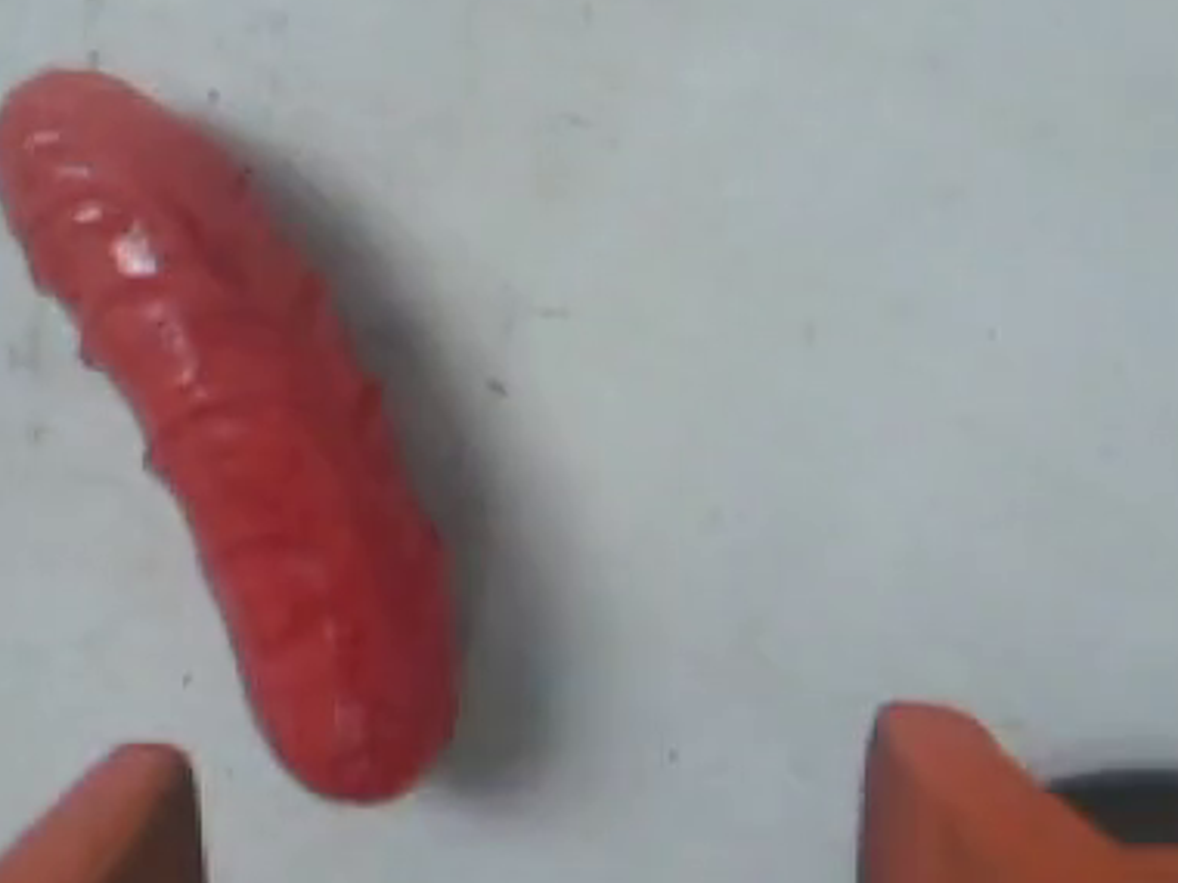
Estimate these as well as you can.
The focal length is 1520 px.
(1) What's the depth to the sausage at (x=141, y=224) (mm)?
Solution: About 167 millimetres.
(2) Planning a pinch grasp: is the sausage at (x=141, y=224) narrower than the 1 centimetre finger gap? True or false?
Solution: False.
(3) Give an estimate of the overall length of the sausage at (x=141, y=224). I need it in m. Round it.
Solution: Approximately 0.09 metres.
